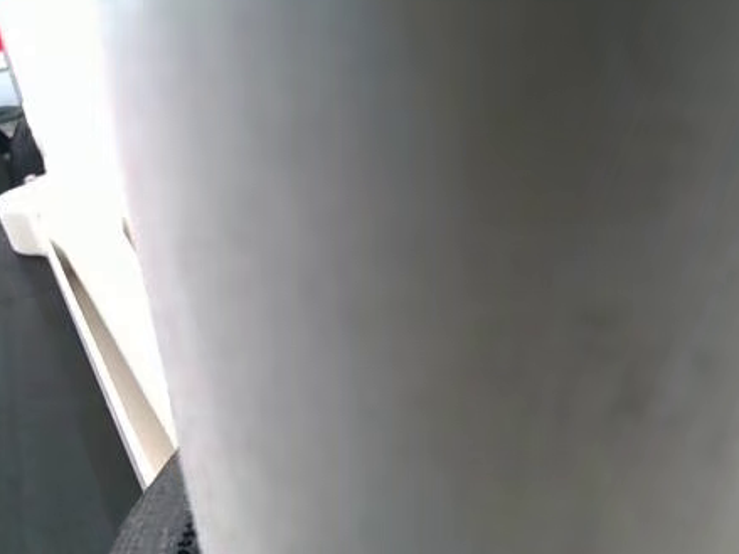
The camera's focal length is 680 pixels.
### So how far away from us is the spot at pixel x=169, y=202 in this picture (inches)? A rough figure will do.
2 in

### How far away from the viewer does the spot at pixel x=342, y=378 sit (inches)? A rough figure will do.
2 in

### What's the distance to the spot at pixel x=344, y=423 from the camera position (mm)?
46 mm

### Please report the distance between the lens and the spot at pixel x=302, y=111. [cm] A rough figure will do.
4 cm

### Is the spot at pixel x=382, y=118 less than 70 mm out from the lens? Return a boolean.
True

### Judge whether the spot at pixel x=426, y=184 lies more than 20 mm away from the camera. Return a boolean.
True

